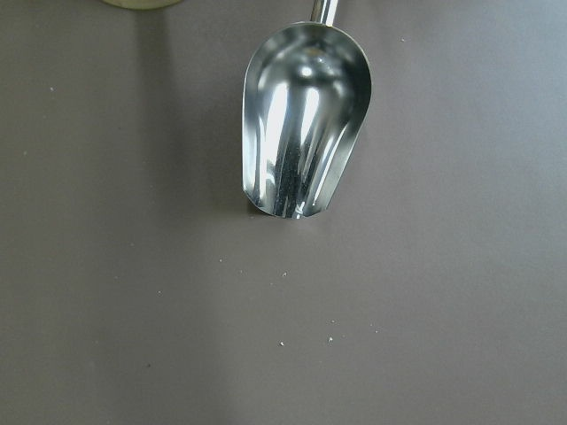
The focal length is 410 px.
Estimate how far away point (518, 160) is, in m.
0.355
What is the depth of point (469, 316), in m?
0.341
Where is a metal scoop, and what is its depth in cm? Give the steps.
Position in the image: (306, 128)
Edge pixels: (306, 21), (306, 216)
Apparent size = 216 - 21 = 195 px
Physical size ≈ 14.7 cm
Depth = focal length · physical size / apparent size = 410 · 14.7 / 195 = 30.9 cm
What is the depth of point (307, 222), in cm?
34.1
